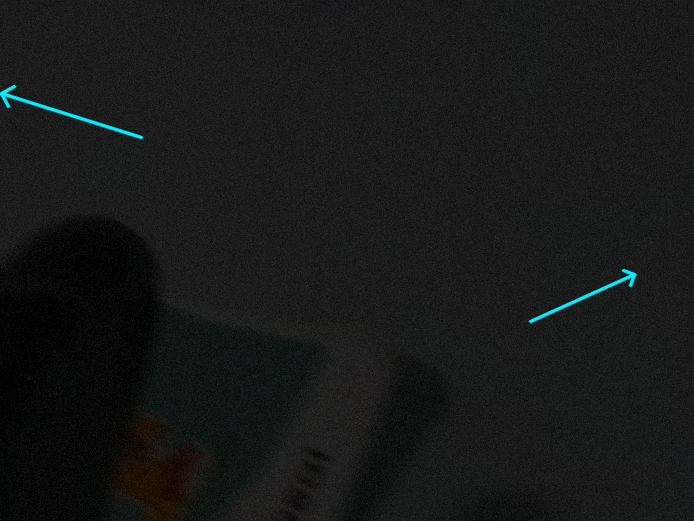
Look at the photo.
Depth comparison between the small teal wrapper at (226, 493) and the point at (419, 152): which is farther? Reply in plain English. That would be the point at (419, 152).
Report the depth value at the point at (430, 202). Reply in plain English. Close to 232 mm.
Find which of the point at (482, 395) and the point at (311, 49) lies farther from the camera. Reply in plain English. The point at (311, 49), by depth.
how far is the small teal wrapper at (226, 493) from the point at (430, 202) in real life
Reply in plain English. About 95 mm apart.
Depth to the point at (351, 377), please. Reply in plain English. I'd say 185 mm.
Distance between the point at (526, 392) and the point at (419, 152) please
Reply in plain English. Around 92 mm.
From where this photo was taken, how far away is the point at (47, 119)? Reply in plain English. 315 mm from the camera.
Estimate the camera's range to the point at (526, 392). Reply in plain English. I'd estimate 179 mm.
